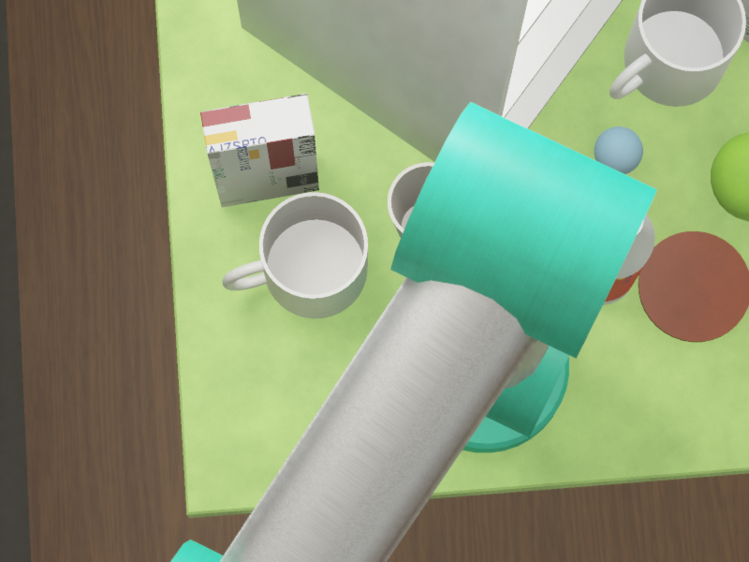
What depth does the camera see the mug near 309,257 at, in feet? Tell me briefly.
Answer: About 6.0 ft.
The point at 28,209 or the ball near 619,149: which one is nearer the camera? Tell me briefly.
Answer: The ball near 619,149 is closer to the camera.
Is the point at 544,278 or is the box near 261,150 the farther one from the camera? Tell me briefly.
Answer: I'd go with the box near 261,150.
What distance is the point at 636,190 from the camera at, in feet? Tell me briefly.
Answer: Close to 3.9 ft.
How far into the scene is the point at 315,355, counting from the camera, in feet? Tell me briefly.
Answer: Close to 5.9 ft.
Find out if the point at 82,220 is farther than 4.1 ft from the camera
Answer yes or no.
Answer: Yes
Length of the straight line joining the ball near 619,149 and the mug near 309,257, in feet? Tell me briefly.
Answer: 0.9 ft
What is the distance between the camera and the point at 532,495, in feet? Tell me briefly.
Answer: About 8.1 ft from the camera.
